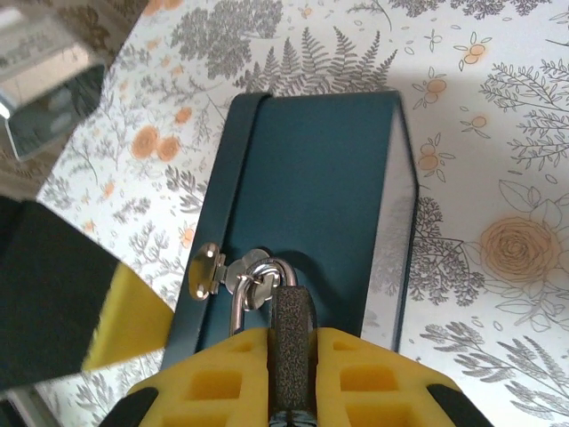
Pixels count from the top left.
> fingertips—the padlock @ 292,316 distance?
Looks like 0.7 inches.
> Left/right offset of the blue box @ 329,168 with respect to the end effector?
Best guess: 0.6 inches right.
> Quick check: fingertips to the blue box @ 329,168, along the approach axis, how far?
About 2.2 inches, forward only.
